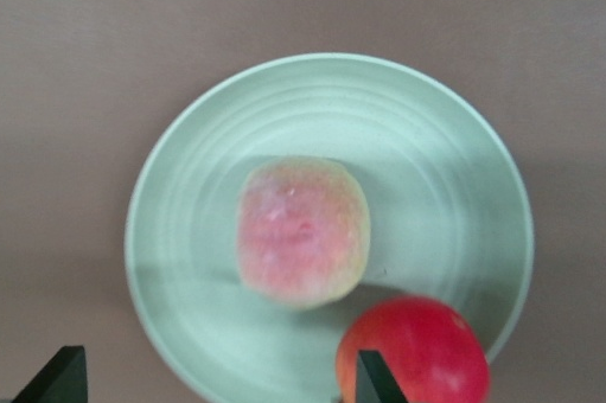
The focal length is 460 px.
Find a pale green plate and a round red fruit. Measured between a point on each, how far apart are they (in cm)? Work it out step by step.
Pale green plate: pixel (431, 167), depth ~ 26.2 cm
Round red fruit: pixel (413, 364), depth ~ 21.4 cm
Offset across the image ~ 9.9 cm
Depth offset = 26.2 - 21.4 = 4.8 cm
Straight-line distance = sqrt(offset across the image**2 + depth offset**2) = sqrt(9.9**2 + 4.8**2) = 11.0 cm
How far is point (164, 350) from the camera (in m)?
0.279
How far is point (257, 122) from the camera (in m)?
0.262
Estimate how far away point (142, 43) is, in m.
0.268
